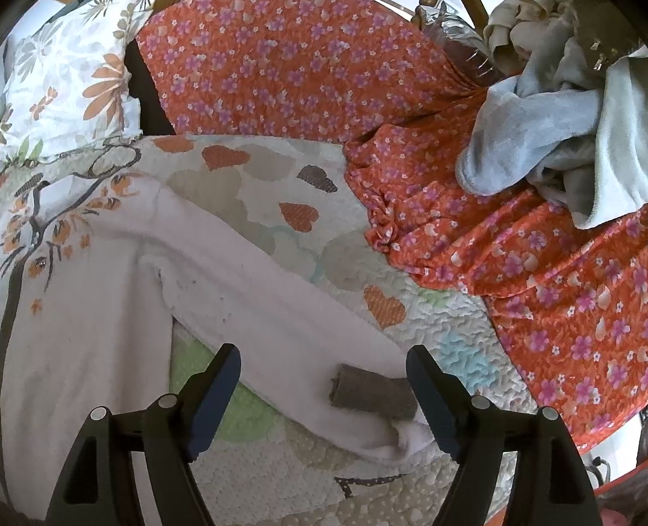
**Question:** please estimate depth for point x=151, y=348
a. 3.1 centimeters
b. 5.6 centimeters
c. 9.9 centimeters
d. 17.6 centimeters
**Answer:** d. 17.6 centimeters

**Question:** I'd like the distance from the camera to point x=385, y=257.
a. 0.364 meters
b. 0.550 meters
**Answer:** a. 0.364 meters

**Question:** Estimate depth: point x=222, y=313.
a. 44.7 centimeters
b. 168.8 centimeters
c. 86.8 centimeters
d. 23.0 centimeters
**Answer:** d. 23.0 centimeters

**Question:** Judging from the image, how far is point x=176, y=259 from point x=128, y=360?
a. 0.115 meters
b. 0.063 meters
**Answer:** a. 0.115 meters

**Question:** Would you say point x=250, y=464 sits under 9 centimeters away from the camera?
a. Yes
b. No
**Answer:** b. No

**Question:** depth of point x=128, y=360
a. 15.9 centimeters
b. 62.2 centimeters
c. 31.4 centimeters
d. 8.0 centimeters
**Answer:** a. 15.9 centimeters

